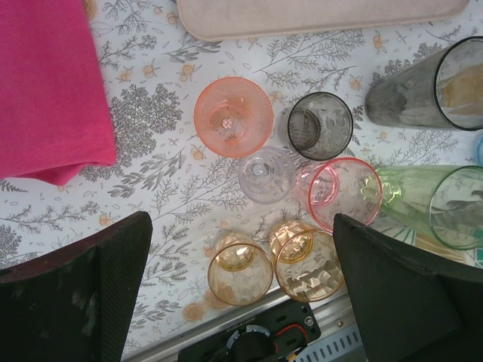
The Euclidean distance from the gripper fingertips to the pale beige tray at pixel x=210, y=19 is 30 cm.
Laterally, the magenta cloth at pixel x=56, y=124 lies away from the gripper tips by 21 cm to the left.
Ignoring sideways offset, the magenta cloth is ahead of the fingertips along the gripper's axis by 17 cm.
